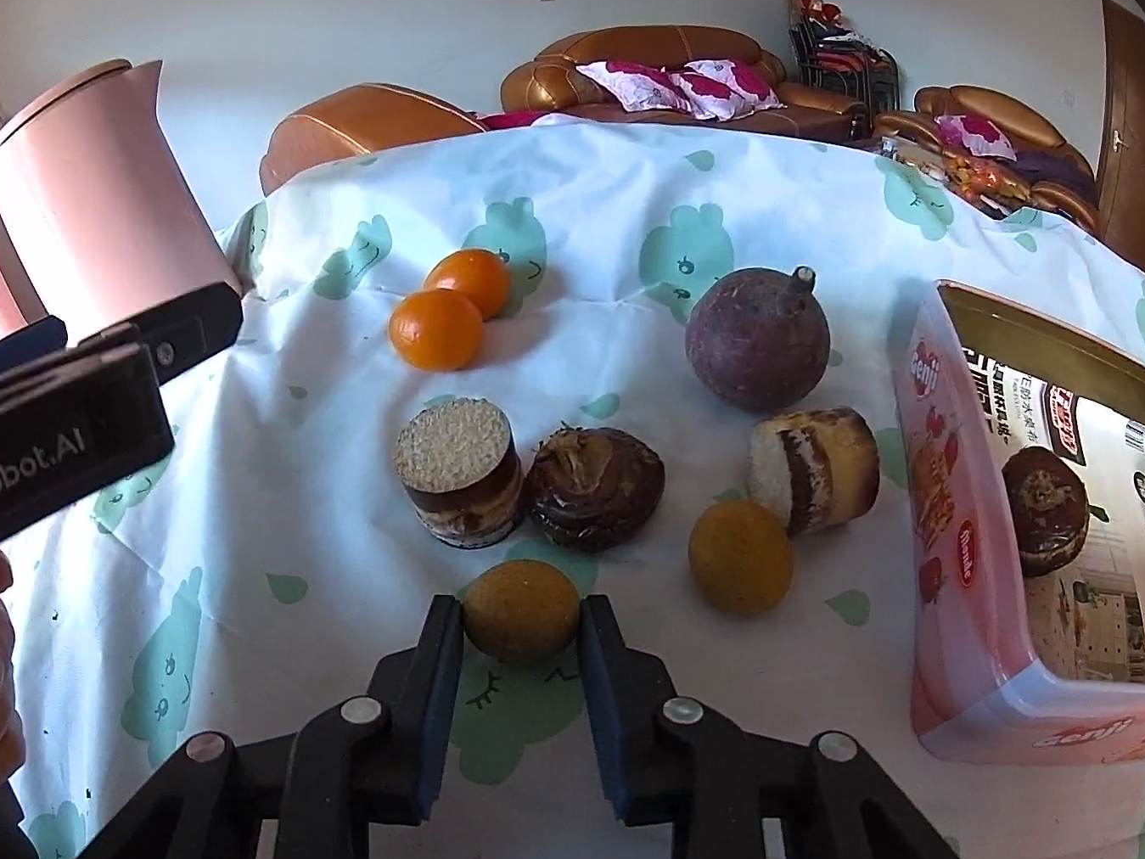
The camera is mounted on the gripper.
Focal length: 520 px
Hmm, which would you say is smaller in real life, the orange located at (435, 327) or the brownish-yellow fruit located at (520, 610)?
The brownish-yellow fruit.
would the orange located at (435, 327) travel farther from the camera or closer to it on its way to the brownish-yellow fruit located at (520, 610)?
Closer.
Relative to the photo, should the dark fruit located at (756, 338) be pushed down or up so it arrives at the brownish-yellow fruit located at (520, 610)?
Down.
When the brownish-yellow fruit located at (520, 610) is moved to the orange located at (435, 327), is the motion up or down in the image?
Up.
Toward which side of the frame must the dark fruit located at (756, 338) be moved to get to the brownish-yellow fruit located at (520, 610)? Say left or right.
Left.
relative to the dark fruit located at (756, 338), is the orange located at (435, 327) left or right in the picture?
Left.
